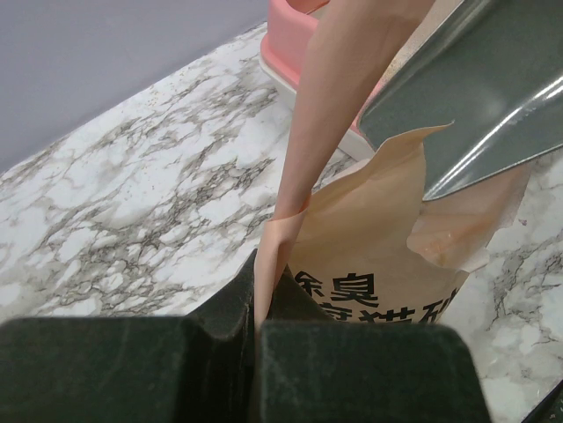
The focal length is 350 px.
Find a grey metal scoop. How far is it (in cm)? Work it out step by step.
Pixel: (486, 75)
Endpoints: (431, 37), (544, 152)
Size in pixels = sqrt((544 - 431)^2 + (152 - 37)^2) = 161 px
Physical size: about 7.0 cm
Depth = focal length * physical size / size in pixels = 350 * 7.0 / 161 = 15.2 cm
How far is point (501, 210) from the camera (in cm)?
19.9
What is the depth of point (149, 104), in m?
0.61
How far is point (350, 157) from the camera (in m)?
0.45
